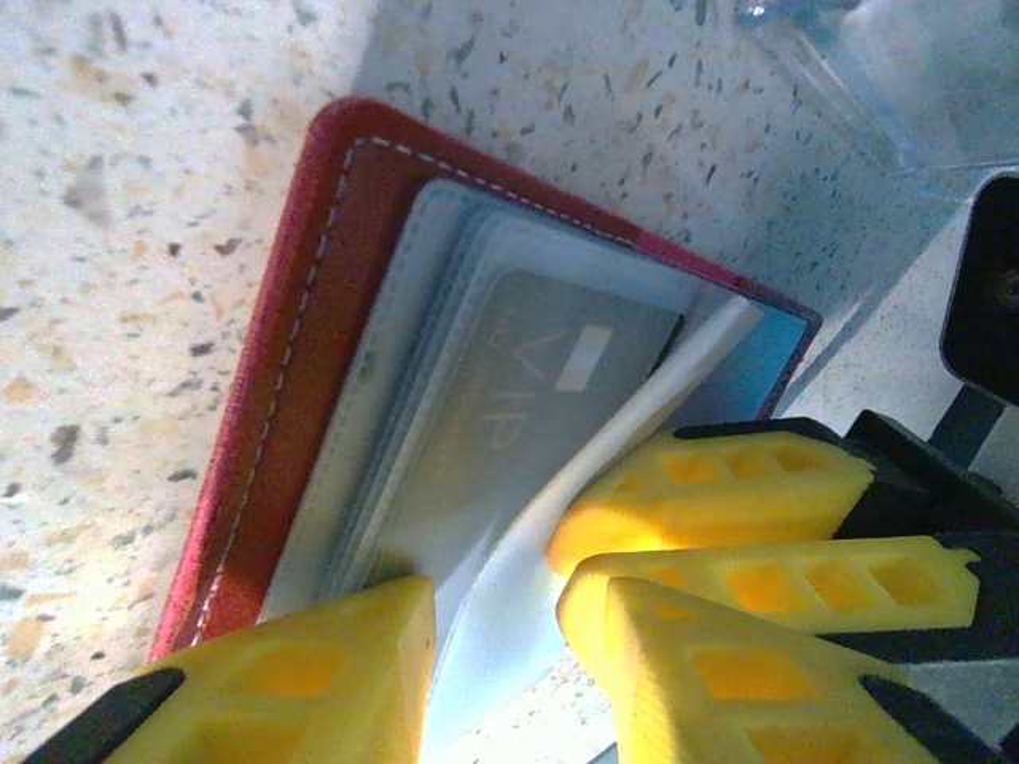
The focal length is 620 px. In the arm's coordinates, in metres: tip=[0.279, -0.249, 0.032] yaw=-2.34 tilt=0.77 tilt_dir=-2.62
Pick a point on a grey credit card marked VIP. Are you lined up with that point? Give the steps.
Grey credit card marked VIP: pixel (558, 350)
Spot straight below the gripper: (455, 547)
Gap right in the picture ≈ 0.023 m
Gap up in the picture ≈ 0.028 m
Picture right, in the arm's axes = (cos(yaw), sin(yaw)) = (cos(-2.34), sin(-2.34)) = (-0.696, -0.718)
Picture up, in the arm's axes = (-sin(yaw), cos(yaw)) = (0.718, -0.696)
Move = gap right · picture right + gap up · picture up = 0.023 · (-0.696, -0.718) + 0.028 · (0.718, -0.696) = (0.004, -0.036) m
Goal = tip + move = (0.279, -0.249) + (0.004, -0.036) = (0.283, -0.285) m
Length of the move = √(0.004² + (-0.036)²) = 0.036 m
Lined up (within 0.02 m)? 0.036 ≥ 0.02, so no
